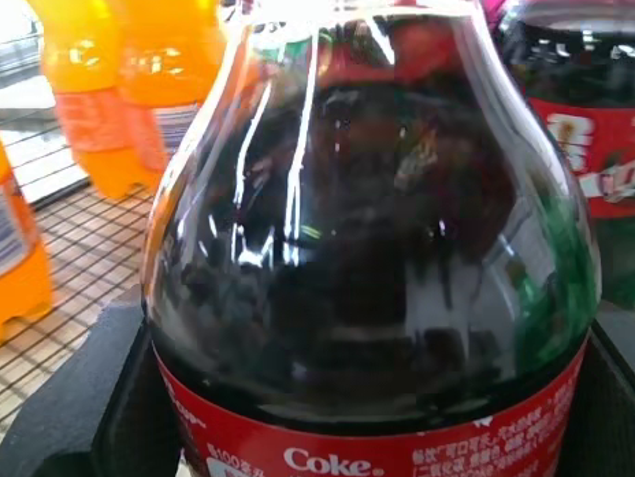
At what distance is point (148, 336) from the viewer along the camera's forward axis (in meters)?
0.07

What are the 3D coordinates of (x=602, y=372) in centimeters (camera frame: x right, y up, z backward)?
(3.6, -1.7, -6.8)

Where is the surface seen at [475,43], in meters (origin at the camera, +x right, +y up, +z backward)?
(0.019, 0.023, -0.065)

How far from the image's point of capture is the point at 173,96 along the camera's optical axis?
0.867 ft

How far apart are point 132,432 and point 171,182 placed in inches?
1.21

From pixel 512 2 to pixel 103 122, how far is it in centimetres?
22.3

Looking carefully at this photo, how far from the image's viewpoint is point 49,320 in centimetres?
25.8

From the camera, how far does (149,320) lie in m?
0.07

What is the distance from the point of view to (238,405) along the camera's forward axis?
5.5 centimetres

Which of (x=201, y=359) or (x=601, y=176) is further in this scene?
(x=601, y=176)

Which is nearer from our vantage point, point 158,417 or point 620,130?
point 158,417

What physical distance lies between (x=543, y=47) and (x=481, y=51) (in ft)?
0.31

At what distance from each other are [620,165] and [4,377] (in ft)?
0.81

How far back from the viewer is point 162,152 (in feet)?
0.92

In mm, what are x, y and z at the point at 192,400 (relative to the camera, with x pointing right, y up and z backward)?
(-14, -18, -60)

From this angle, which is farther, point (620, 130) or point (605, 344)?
point (620, 130)

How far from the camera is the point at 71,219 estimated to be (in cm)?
33.6

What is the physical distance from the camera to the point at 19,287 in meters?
0.23

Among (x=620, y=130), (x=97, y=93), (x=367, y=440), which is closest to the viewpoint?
(x=367, y=440)

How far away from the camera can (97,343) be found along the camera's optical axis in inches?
2.73

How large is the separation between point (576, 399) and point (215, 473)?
0.161 ft

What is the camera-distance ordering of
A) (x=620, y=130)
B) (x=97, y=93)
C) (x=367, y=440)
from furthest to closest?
(x=97, y=93)
(x=620, y=130)
(x=367, y=440)

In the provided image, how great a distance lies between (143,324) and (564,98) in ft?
0.41
